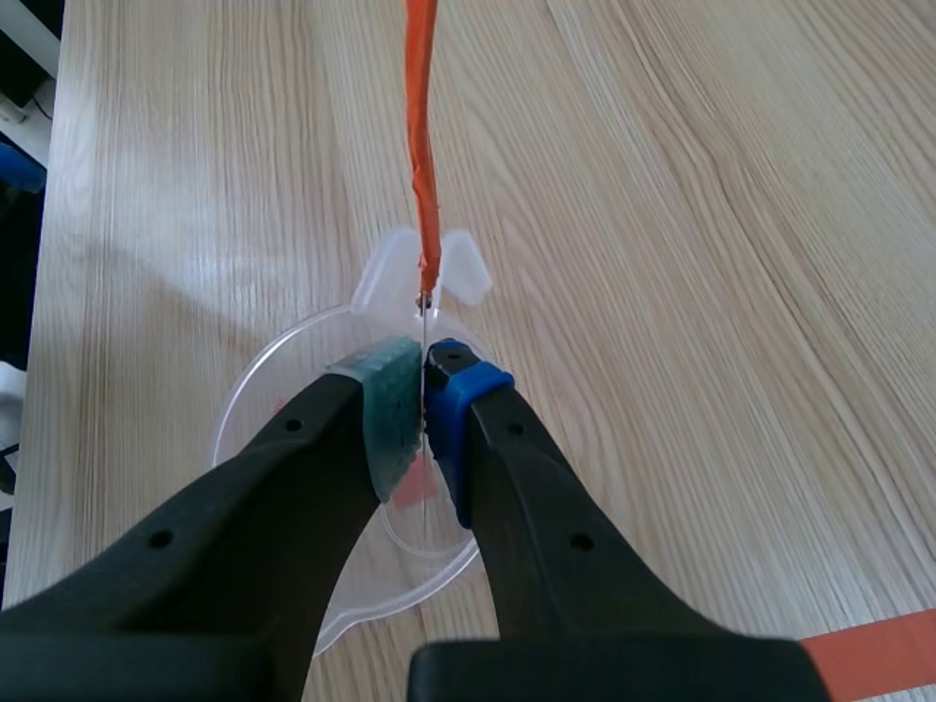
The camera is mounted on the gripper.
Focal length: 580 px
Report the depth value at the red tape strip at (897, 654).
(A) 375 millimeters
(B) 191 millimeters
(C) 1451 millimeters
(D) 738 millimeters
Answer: (B) 191 millimeters
